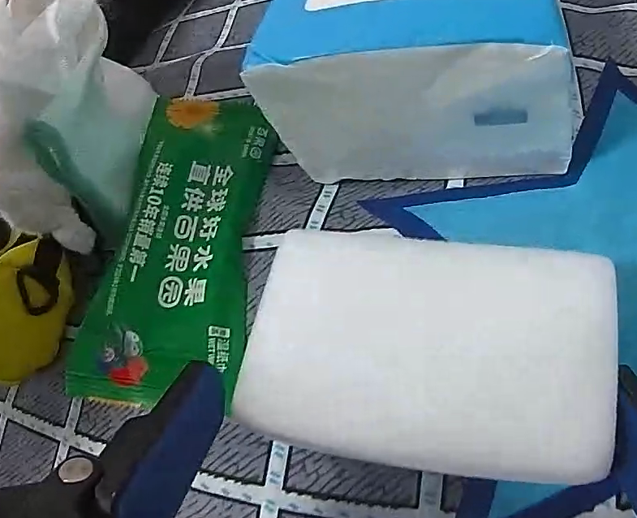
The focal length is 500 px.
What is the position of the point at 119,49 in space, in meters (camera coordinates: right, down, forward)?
(-0.123, -0.120, 0.263)

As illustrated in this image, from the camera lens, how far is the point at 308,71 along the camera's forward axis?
12.6cm

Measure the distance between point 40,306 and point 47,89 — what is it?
79 millimetres

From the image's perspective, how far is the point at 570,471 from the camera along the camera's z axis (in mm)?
80

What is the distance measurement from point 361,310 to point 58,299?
0.12 m

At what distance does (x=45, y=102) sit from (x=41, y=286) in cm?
6.8

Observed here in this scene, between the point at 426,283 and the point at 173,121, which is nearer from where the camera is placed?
the point at 426,283

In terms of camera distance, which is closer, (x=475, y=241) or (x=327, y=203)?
(x=475, y=241)

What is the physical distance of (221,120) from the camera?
192 mm

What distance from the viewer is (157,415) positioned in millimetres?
91

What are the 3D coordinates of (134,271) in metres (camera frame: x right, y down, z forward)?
(-0.060, 0.005, 0.156)

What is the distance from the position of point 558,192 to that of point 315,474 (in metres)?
0.11

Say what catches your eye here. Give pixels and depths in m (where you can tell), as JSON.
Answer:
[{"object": "mesh bag", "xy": [25, 118]}, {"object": "blue tissue pack", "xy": [423, 21], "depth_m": 0.114}, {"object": "white sponge block", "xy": [432, 354], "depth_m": 0.097}, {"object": "green packet", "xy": [172, 248], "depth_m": 0.163}]

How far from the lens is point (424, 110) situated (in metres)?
0.13

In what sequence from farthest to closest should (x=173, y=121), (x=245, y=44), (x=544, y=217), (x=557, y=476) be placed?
(x=245, y=44), (x=173, y=121), (x=544, y=217), (x=557, y=476)

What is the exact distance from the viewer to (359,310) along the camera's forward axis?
0.348ft

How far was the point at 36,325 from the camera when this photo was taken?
0.546 feet

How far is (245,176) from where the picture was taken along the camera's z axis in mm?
180
